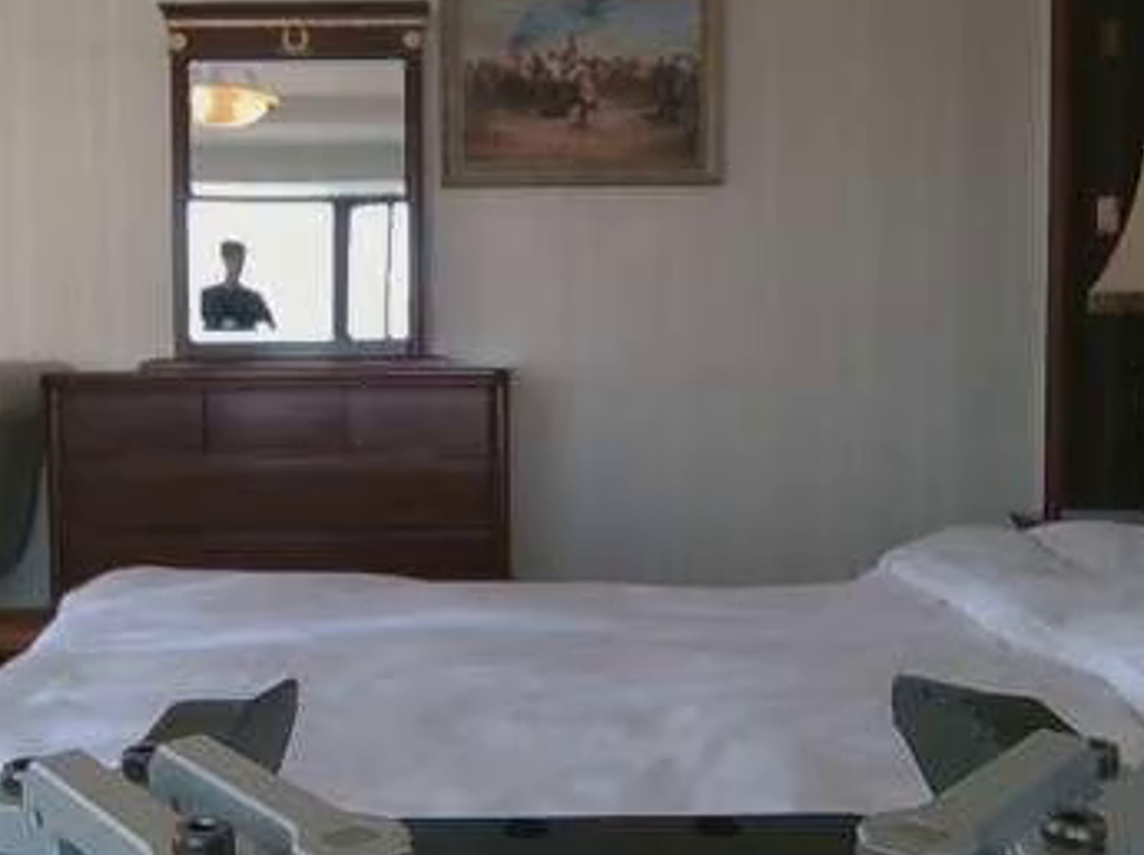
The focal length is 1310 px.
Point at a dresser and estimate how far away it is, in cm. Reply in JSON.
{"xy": [207, 462], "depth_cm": 322.0}
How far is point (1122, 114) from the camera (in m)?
3.548
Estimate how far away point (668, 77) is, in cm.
368.2
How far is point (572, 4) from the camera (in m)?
3.662
